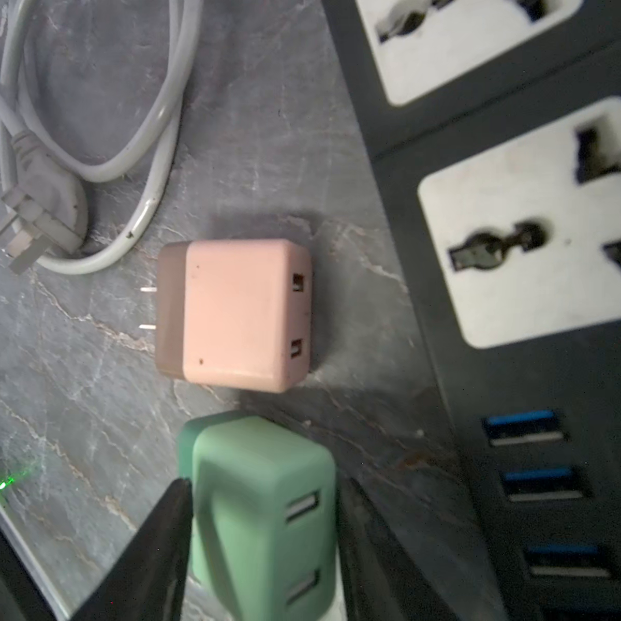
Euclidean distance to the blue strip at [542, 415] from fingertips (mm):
68
